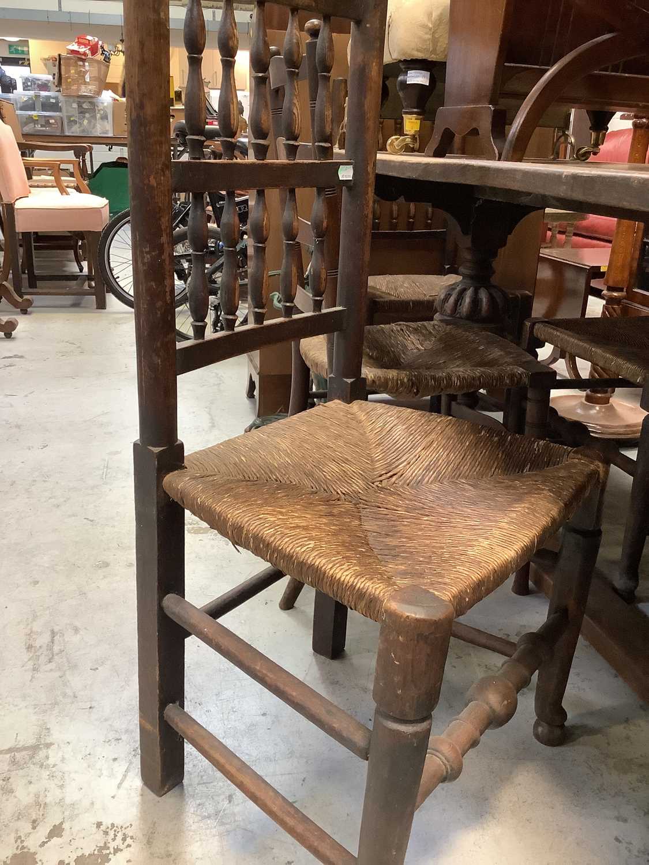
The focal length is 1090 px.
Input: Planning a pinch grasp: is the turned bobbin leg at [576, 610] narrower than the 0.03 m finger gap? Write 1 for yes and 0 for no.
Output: 0
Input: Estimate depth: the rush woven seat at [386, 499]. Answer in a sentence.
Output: The camera is separated from the rush woven seat at [386, 499] by 1.55 m.
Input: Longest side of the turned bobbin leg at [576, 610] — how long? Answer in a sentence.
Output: The longest side of the turned bobbin leg at [576, 610] is approximately 0.41 m.
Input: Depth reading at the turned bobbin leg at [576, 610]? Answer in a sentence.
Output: From where the picture was taken, the turned bobbin leg at [576, 610] is about 1.72 m away.
